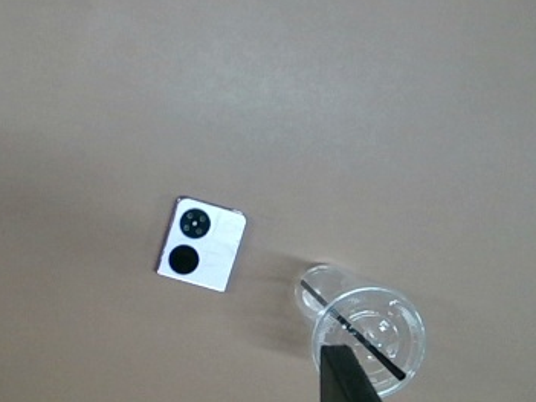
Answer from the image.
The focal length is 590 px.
Question: I'd like to know the width of the phone at (200,245).
Answer: Around 77 mm across.

Question: For this image, determine the depth of the phone at (200,245).
Answer: 616 mm or so.

